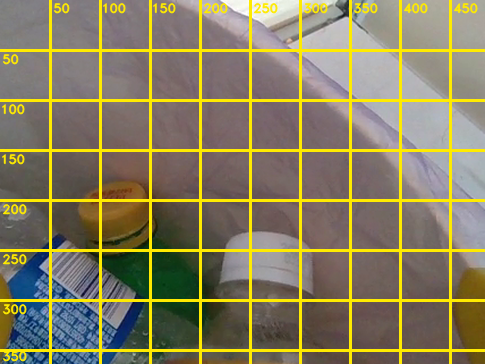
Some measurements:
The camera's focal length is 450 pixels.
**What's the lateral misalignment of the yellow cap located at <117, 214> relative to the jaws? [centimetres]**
left: 4.8 centimeters

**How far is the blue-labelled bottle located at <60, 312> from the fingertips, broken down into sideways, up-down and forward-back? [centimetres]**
left: 5.3 centimeters; down: 3.9 centimeters; forward: 2.9 centimeters

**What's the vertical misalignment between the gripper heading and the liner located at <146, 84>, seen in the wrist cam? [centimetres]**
up: 2.0 centimeters

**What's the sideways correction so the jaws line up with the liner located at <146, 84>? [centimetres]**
left: 2.8 centimeters

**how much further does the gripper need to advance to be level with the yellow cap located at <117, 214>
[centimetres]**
about 8.5 centimeters

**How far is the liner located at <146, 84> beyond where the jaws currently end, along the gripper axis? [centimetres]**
about 7.2 centimeters

